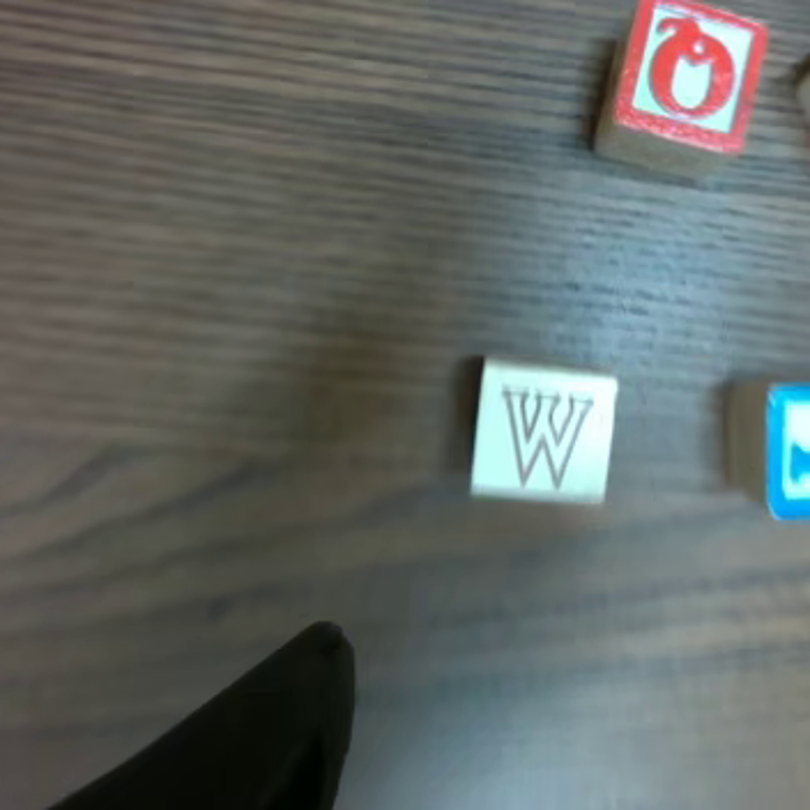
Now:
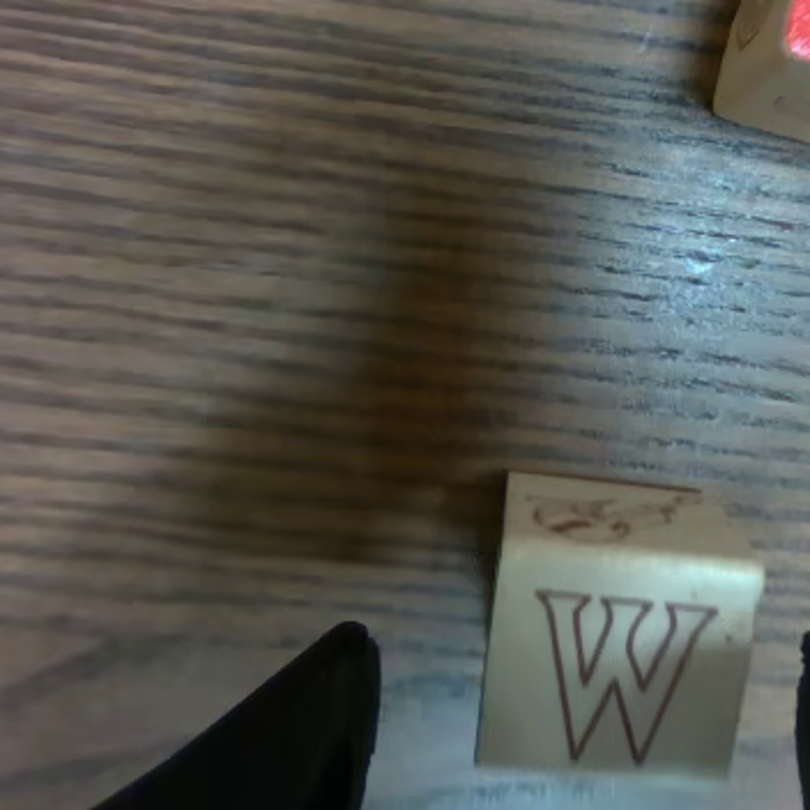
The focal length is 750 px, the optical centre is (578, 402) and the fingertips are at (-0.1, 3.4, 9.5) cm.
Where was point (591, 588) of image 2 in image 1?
[530, 387]
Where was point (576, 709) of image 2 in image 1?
[524, 454]
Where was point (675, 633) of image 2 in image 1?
[573, 413]
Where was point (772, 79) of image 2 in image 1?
[613, 135]
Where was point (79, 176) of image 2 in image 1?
[242, 189]
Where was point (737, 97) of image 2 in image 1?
[604, 144]
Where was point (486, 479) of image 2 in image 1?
[472, 361]
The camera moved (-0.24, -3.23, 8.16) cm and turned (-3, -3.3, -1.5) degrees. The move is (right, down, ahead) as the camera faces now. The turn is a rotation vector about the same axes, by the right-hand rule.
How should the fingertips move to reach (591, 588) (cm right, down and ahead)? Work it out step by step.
In image 1: (530, 387)
Lens distortion: small
Corrected for the turn = (530, 387) rotated by (3, 3.3, 1.5) degrees = (574, 347)
Parallax in y = 347 − 588 = -241 px
Pixels from centre = 347 − 402 = -55 px
Depth = (focal length × move down − pixels from centre × move ahead) ÷ parallax = (750 × (-3.23) − (-55) × 8.16) ÷ (-241) = (-2422.5 − (-448.8)) ÷ (-241) = -1973.7 ÷ (-241) = 8.2 cm
Right of the camera = (x − centre x) × depth ÷ focal length = (591 − 578) × 8.2 ÷ 750 = 0.1 cm
Down from the camera = (y − centre y) × depth ÷ focal length = (588 − 402) × 8.2 ÷ 750 = 2.0 cm
Offset = (right, down, depth) − fingertips = (0.1, 2.0, 8.2) − (-0.1, 3.4, 9.5) = (0.2, -1.4, -1.3) cm
Between the fingers? no
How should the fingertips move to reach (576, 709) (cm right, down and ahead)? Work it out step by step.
In image 1: (524, 454)
Lens distortion: small
Corrected for the turn = (524, 454) rotated by (3, 3.3, 1.5) degrees = (567, 414)
Parallax in y = 414 − 709 = -295 px
Pixels from centre = 414 − 402 = 12 px
Depth = (focal length × move down − pixels from centre × move ahead) ÷ parallax = (750 × (-3.23) − 12 × 8.16) ÷ (-295) = (-2422.5 − 97.92) ÷ (-295) = -2520.42 ÷ (-295) = 8.5 cm
Right of the camera = (x − centre x) × depth ÷ focal length = (576 − 578) × 8.5 ÷ 750 = 0.0 cm
Down from the camera = (y − centre y) × depth ÷ focal length = (709 − 402) × 8.5 ÷ 750 = 3.5 cm
Offset = (right, down, depth) − fingertips = (0.0, 3.5, 8.5) − (-0.1, 3.4, 9.5) = (0.1, 0.1, -1.0) cm
Between the fingers? yes
